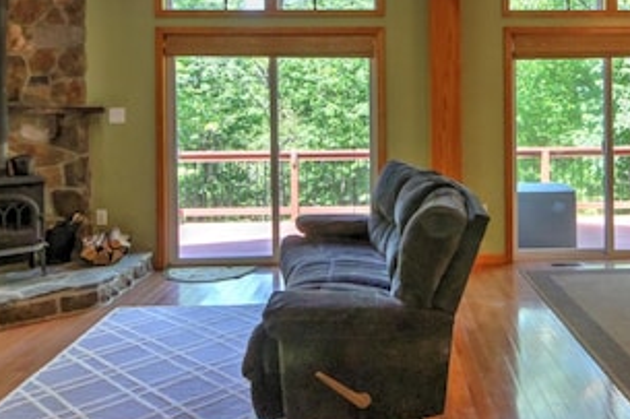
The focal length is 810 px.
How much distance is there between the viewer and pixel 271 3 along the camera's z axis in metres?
6.85

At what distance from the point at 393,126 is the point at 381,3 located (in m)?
1.04

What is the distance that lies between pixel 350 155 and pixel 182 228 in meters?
1.56

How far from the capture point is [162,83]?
6.91 meters

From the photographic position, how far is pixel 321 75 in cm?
692

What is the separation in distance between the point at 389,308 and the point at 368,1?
14.6 ft

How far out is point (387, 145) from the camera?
22.4 feet

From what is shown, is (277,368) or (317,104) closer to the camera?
(277,368)

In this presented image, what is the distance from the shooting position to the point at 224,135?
276 inches

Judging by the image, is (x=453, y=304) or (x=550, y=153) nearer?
(x=453, y=304)

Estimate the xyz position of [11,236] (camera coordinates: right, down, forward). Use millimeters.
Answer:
(-2038, 184, 5741)

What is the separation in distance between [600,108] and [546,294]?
87.6 inches

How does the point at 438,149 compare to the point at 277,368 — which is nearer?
the point at 277,368

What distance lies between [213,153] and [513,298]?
2915 millimetres

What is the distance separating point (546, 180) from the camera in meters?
7.02

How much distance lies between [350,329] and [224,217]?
423 centimetres

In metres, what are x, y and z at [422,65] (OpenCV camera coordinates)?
(0.92, -1.23, 6.81)

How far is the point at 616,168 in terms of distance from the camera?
695 centimetres

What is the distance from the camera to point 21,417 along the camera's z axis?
3428 mm

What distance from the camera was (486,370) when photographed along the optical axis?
385 centimetres

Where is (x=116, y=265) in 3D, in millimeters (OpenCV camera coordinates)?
(-1480, 424, 6309)
